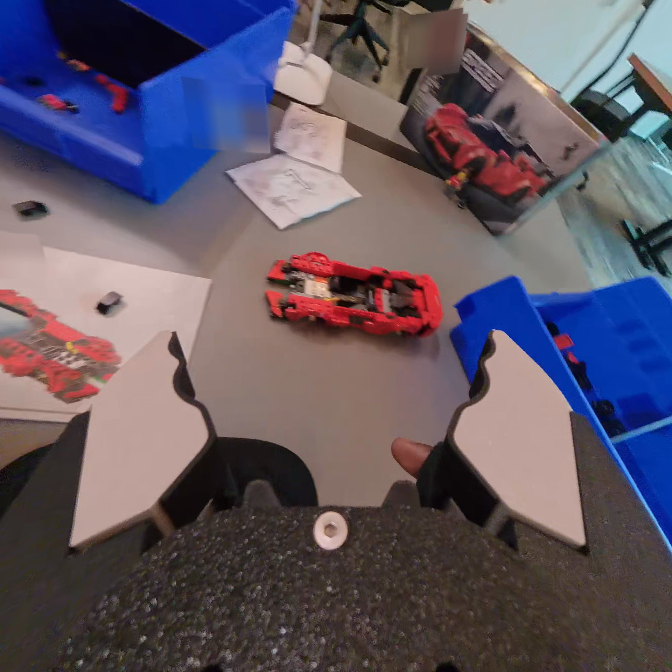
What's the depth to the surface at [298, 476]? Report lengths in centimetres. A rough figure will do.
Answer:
19 centimetres
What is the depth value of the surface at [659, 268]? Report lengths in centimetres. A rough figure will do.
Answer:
227 centimetres
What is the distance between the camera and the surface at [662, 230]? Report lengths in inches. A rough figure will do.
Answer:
87 inches
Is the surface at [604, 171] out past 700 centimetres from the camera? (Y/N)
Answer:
N
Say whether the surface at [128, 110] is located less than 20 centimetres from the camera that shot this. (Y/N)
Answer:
N
